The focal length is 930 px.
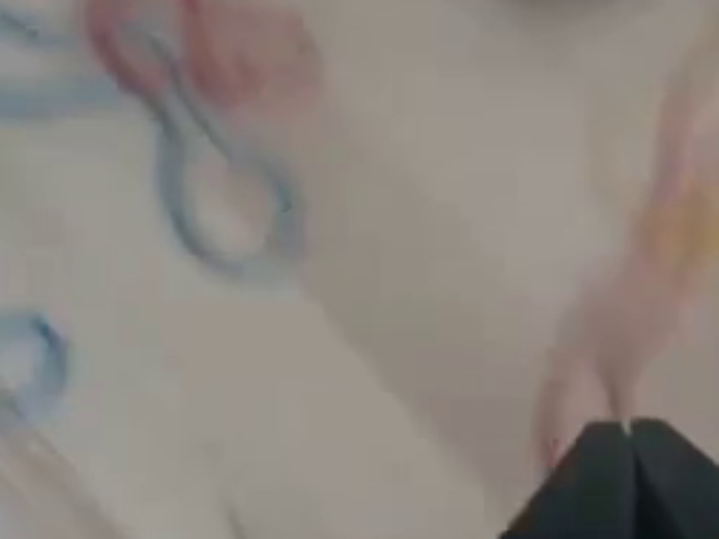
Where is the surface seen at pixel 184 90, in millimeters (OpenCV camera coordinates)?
(-53, -56, 309)

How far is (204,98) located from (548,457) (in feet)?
0.503

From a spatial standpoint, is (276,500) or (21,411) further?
(21,411)

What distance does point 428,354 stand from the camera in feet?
0.893

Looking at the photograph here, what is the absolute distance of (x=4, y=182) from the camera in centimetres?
32.8

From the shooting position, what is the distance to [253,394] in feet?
0.951

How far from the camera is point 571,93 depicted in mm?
265

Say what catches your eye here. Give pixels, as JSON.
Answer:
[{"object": "red band", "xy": [680, 199]}]

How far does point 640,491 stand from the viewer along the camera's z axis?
0.264ft

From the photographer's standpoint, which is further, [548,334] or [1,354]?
[1,354]

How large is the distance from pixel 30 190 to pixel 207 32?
0.078 meters

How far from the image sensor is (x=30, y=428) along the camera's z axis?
315 mm

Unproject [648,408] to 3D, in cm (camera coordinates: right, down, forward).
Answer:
(8.0, 3.9, 24.8)

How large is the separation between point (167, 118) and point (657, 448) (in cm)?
24.5

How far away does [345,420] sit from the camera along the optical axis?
0.915 ft

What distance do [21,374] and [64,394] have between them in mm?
17

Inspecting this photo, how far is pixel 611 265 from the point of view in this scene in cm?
25.6

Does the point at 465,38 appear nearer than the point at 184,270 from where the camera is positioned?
Yes
